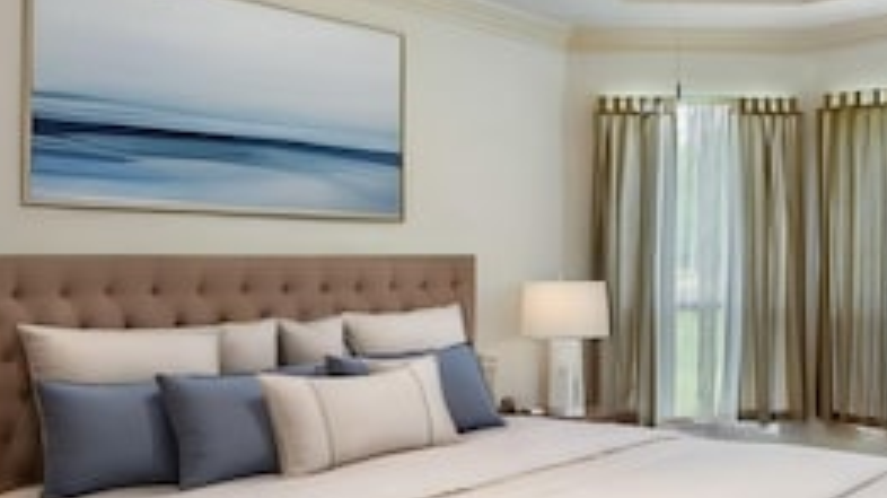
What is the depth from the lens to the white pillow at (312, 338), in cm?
381.1
